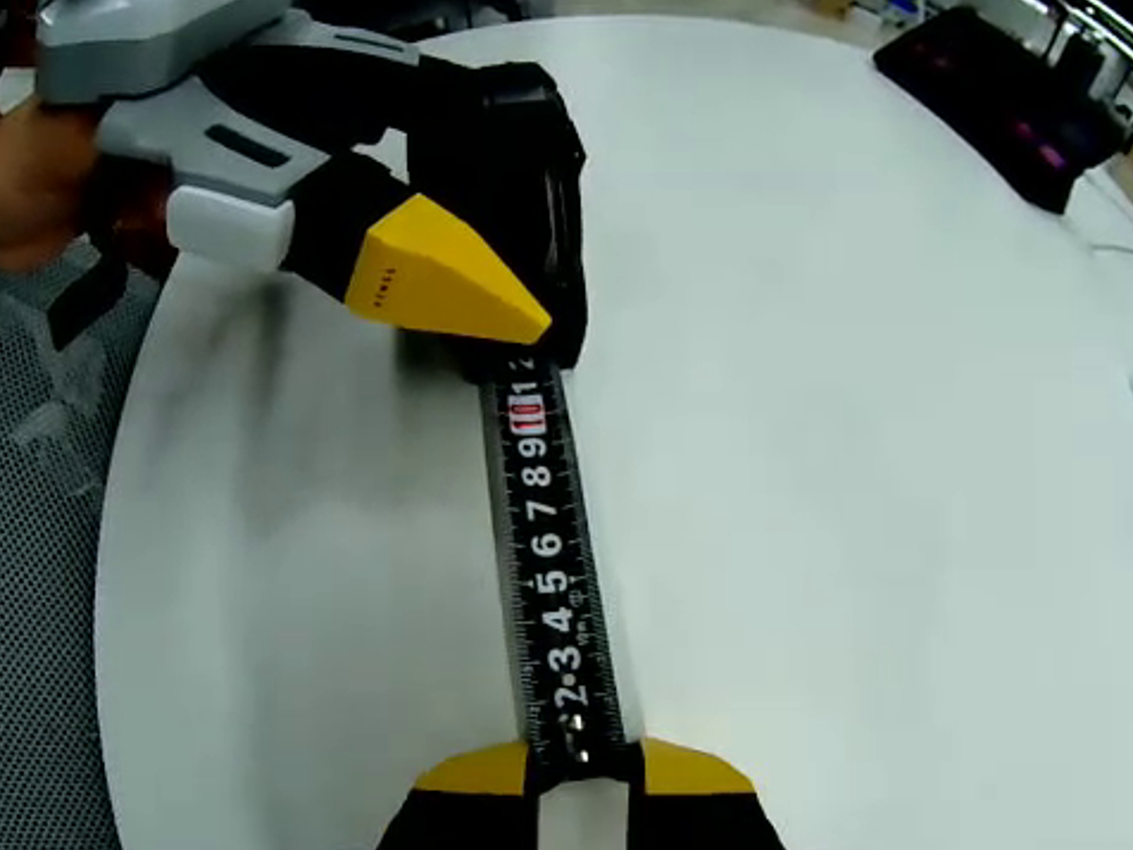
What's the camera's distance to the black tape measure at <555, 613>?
120 millimetres
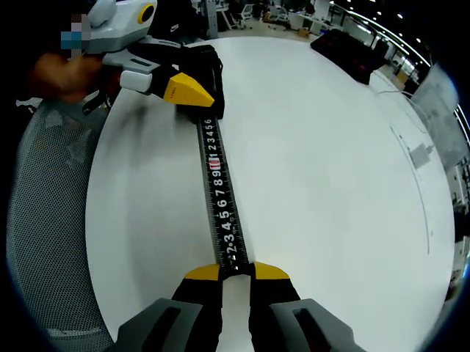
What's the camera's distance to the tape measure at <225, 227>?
117 millimetres
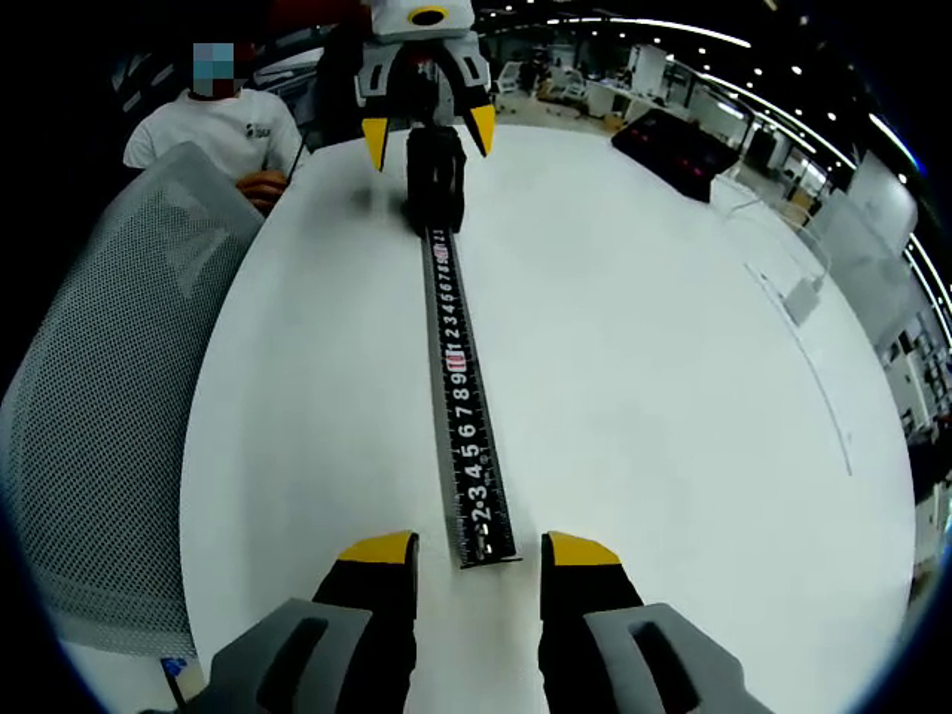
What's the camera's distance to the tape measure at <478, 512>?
128 millimetres
